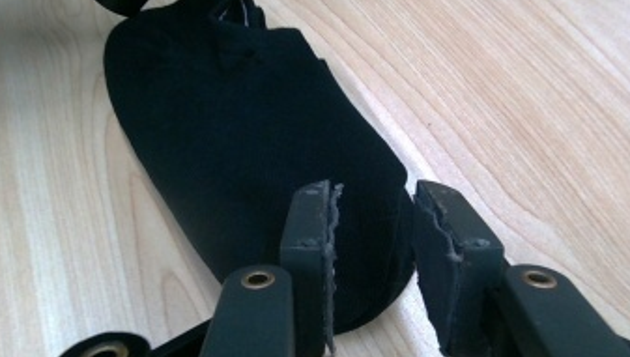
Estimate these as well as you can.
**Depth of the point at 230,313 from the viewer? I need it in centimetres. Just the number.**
6.3

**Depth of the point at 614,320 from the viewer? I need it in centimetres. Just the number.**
12.4

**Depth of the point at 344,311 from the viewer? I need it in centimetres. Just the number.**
12.1

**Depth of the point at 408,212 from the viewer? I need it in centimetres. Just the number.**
13.9

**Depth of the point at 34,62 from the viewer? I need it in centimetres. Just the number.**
22.1

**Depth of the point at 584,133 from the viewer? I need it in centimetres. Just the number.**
16.1

